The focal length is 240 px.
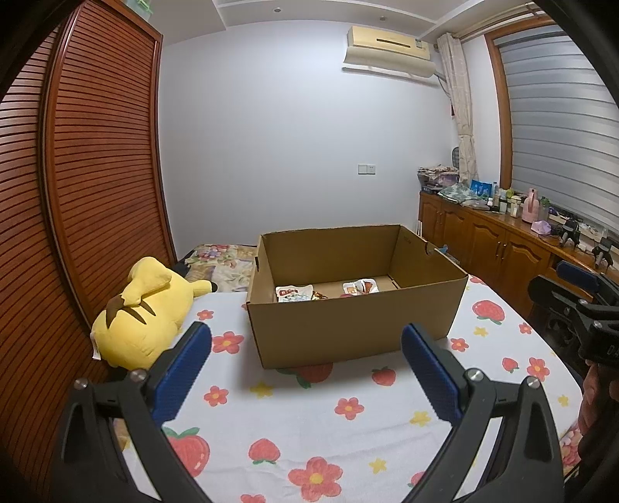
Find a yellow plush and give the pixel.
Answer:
(143, 310)

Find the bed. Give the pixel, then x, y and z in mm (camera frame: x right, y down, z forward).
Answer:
[348, 426], at (49, 202, 228)

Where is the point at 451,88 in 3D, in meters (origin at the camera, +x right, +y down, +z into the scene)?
(1.354, -1.579, 1.497)

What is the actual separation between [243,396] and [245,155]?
2.048 metres

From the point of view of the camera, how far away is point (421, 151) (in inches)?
80.08

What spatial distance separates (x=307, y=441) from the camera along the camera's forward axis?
8.35 inches

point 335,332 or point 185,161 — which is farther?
point 185,161

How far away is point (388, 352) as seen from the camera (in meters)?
0.332

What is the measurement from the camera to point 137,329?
459 mm

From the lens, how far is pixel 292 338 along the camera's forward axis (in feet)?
0.953

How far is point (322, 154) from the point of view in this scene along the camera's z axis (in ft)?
6.578

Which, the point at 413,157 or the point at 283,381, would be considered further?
the point at 413,157

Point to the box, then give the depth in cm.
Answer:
(348, 329), 29.3 cm

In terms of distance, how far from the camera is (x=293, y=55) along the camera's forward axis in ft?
5.159

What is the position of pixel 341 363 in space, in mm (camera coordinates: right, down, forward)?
(50, 157, 324)

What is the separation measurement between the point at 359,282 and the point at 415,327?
382 millimetres

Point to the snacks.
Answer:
(321,292)

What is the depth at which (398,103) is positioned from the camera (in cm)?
182.2

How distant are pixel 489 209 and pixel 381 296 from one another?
1.790m

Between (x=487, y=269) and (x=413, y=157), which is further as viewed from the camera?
(x=413, y=157)

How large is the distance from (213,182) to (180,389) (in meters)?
2.229
